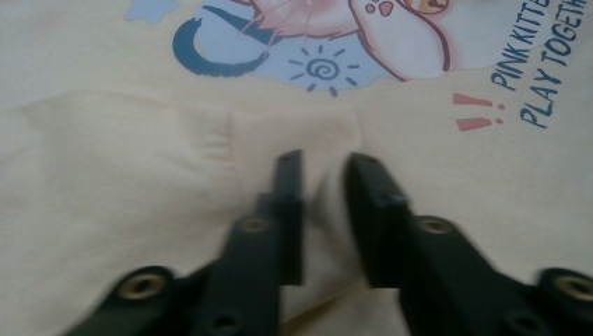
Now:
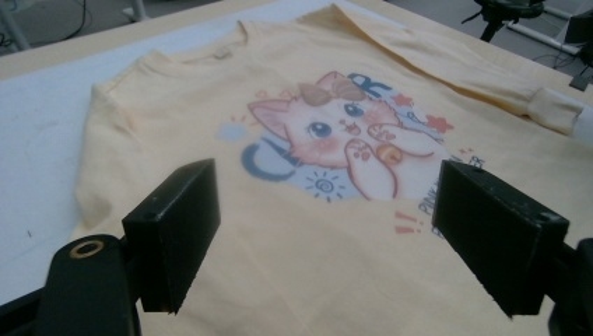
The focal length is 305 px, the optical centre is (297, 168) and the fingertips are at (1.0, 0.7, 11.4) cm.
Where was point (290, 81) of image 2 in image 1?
out of view
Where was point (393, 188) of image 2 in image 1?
[442, 54]
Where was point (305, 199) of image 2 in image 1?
[292, 97]
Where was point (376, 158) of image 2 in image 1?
[406, 9]
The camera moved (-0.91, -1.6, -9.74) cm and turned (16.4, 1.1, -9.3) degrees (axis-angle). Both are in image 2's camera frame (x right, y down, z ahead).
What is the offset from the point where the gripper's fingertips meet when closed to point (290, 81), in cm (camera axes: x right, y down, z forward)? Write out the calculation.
In image 1: out of view, so can't triangulate
Depth ≈ 33.4 cm
Right of the camera = (x - centre x) × depth / focal length = (290 - 297) × 33.4 / 305 = -0.8 cm
Down from the camera = (y - centre y) × depth / focal length = (81 - 168) × 33.4 / 305 = -9.5 cm
Offset = (right, down, depth) - fingertips = (-0.8, -9.5, 33.4) - (1.0, 0.7, 11.4) = (-1.8, -10.2, 22.0) cm
If I closed now, would that point be between the fingertips? no
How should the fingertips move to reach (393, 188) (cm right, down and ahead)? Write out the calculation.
In image 1: (442, 54)
Lens distortion: small
Without the rotation = (442, 54) rotated by (-16.4, -1.1, 9.3) degrees = (436, 169)
Parallax in x = 436 - 393 = 43 px
Pixels from centre = 436 - 297 = 139 px
Depth = (focal length × move right - pixels from centre × move ahead) / parallax = (305 × (-0.91) - 139 × (-9.74)) / 43 = (-277.55 - (-1353.86)) / 43 = 1076.31 / 43 = 25.0 cm
Right of the camera = (x - centre x) × depth / focal length = (393 - 297) × 25.0 / 305 = 7.9 cm
Down from the camera = (y - centre y) × depth / focal length = (188 - 168) × 25.0 / 305 = 1.6 cm
Offset = (right, down, depth) - fingertips = (7.9, 1.6, 25.0) - (1.0, 0.7, 11.4) = (6.9, 0.9, 13.6) cm
If I closed now, would that point be between the fingertips? no
